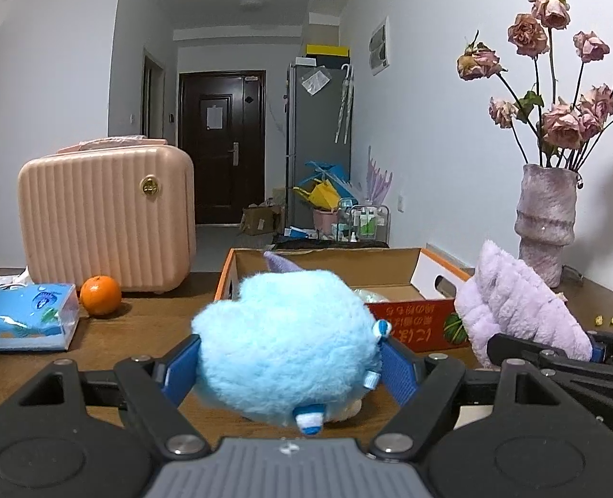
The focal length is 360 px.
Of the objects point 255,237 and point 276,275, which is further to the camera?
point 255,237

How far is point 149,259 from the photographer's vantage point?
0.515 metres

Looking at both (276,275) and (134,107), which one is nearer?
(276,275)

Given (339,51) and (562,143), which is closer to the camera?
(562,143)

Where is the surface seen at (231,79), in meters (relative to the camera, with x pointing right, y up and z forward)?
(-0.992, 2.316, 4.400)

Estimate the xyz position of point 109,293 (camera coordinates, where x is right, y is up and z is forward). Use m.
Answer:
(-0.281, -0.064, 0.453)

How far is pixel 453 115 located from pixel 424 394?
1.521 m

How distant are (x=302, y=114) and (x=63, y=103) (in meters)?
2.045

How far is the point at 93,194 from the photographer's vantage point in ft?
1.556

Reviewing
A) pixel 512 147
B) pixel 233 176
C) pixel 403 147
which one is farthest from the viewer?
pixel 233 176

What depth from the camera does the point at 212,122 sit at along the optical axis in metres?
4.536

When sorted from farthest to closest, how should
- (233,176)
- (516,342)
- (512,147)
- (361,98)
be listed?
(233,176) > (361,98) > (512,147) > (516,342)

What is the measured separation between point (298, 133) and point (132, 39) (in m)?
1.806

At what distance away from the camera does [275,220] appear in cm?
438.0

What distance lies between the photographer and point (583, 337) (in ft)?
0.478

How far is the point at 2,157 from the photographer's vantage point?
2.195 meters

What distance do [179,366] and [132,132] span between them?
3.417 m

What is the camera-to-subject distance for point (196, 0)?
3059 millimetres

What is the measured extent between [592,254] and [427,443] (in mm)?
899

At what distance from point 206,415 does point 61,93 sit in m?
3.012

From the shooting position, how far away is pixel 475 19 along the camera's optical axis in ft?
3.416

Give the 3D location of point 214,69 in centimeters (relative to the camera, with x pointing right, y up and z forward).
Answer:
(-122.2, 244.5, 430.7)

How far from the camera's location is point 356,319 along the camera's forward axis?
0.142m
